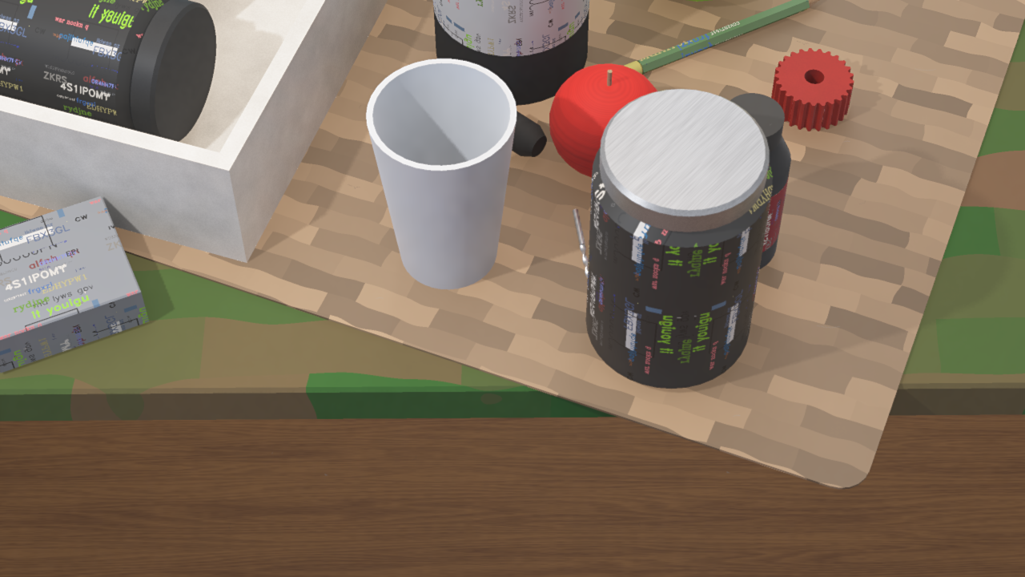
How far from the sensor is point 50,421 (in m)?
1.764

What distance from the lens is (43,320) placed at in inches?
37.26

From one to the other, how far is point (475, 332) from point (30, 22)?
286mm

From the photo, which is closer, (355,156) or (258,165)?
(258,165)

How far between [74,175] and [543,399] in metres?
0.273

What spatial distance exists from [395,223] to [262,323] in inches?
3.49

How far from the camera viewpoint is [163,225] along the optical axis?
100.0 centimetres

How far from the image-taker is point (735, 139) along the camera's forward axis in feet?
2.840

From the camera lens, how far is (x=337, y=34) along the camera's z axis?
104.8 cm

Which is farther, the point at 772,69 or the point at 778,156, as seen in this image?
the point at 772,69

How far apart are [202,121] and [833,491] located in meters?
0.849

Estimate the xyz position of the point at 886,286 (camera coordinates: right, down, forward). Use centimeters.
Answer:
(19.6, -0.1, 99.0)

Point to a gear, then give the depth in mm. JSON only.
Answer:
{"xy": [813, 89], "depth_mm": 1046}

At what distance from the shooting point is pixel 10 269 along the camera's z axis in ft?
3.168

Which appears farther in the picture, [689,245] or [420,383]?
[420,383]

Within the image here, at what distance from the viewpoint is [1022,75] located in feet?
3.550

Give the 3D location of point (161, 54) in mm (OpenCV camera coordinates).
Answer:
(-183, -122, 984)

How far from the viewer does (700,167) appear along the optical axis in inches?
33.69
